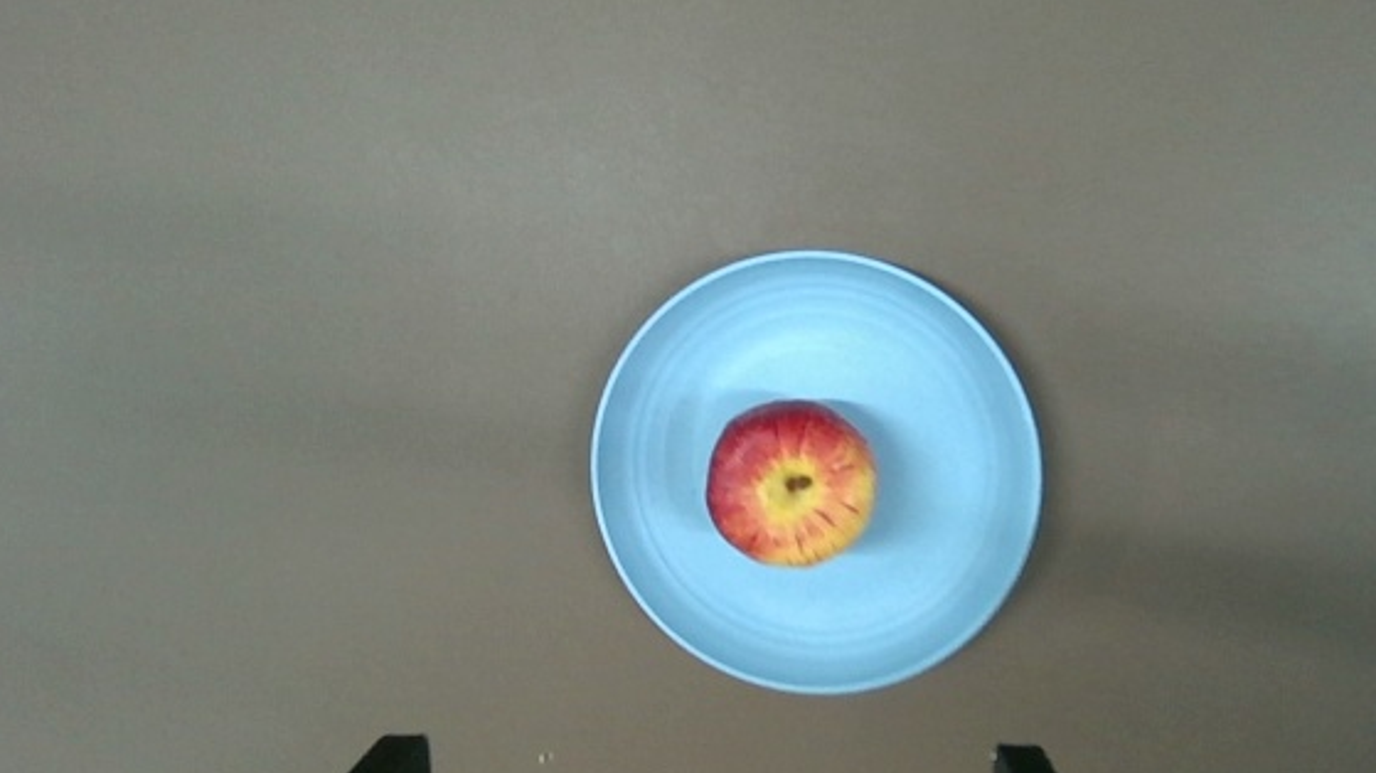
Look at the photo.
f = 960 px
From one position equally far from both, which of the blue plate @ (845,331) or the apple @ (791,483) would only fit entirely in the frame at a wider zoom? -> The blue plate.
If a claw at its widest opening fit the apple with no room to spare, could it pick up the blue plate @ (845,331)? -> No.
